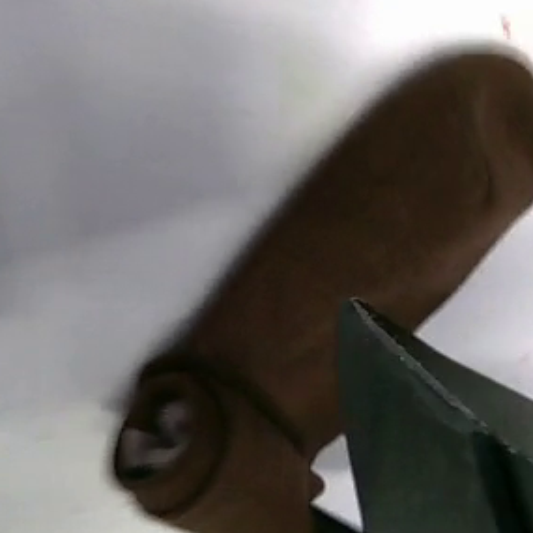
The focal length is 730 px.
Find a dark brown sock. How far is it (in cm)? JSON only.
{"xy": [389, 223], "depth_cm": 20.4}
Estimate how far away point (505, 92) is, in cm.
20.0
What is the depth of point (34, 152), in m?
0.16
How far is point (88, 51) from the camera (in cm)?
14.9
